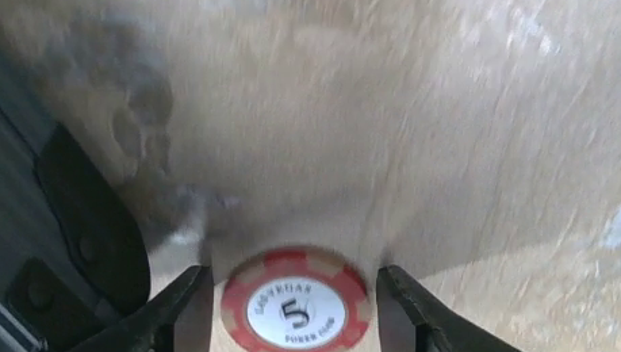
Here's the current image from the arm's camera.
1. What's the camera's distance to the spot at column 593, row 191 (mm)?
136 millimetres
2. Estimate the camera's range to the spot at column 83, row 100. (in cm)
12.6 centimetres
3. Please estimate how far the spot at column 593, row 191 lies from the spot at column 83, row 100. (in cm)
11.6 centimetres
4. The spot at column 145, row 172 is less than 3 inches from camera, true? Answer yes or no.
no
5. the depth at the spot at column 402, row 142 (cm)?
13.0 centimetres
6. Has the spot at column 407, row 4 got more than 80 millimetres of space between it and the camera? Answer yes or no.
yes
